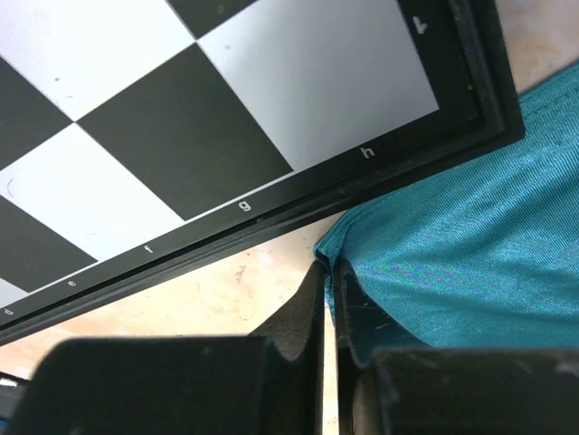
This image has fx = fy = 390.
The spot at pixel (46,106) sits 0.09 m from the camera.
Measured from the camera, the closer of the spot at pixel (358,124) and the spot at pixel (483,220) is the spot at pixel (358,124).
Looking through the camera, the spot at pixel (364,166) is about 0.09 m away.
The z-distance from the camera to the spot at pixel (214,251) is 0.12 m.
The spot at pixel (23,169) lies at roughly 0.10 m from the camera.
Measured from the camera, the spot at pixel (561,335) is 0.16 m away.
